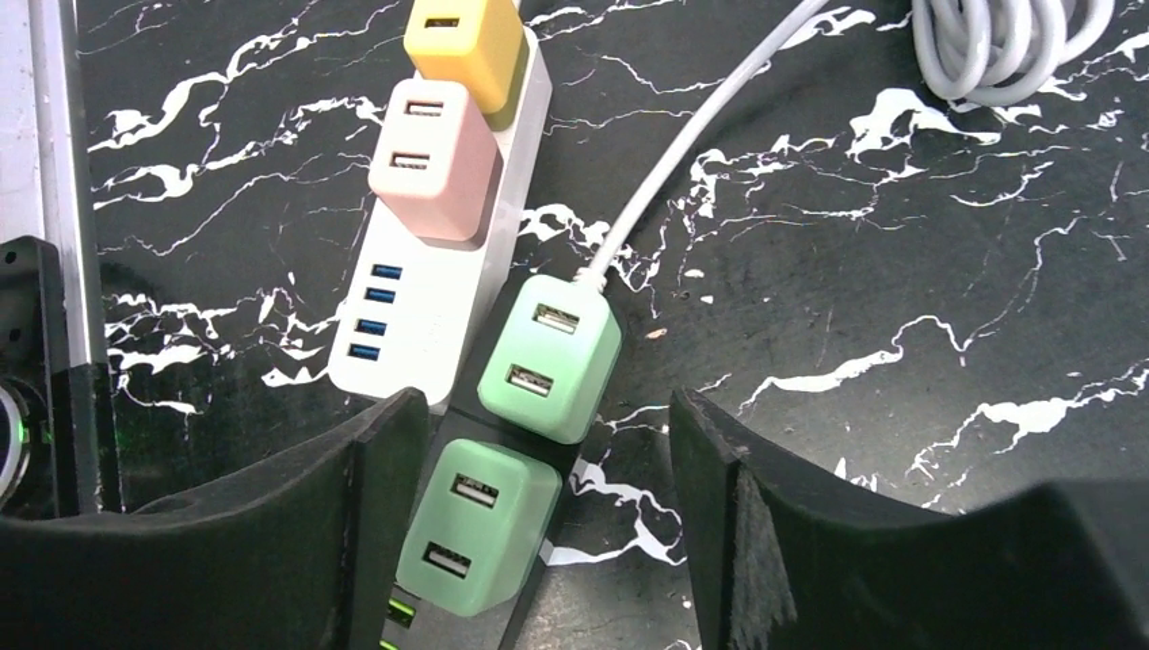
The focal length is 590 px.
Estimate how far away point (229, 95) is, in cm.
28.9
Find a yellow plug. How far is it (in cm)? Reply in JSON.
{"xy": [465, 39], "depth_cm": 18.6}
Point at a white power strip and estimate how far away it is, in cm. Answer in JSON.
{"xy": [441, 283], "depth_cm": 21.4}
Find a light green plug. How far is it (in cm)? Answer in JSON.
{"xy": [560, 339], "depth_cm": 15.6}
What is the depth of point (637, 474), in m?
0.22
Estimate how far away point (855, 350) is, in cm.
21.9
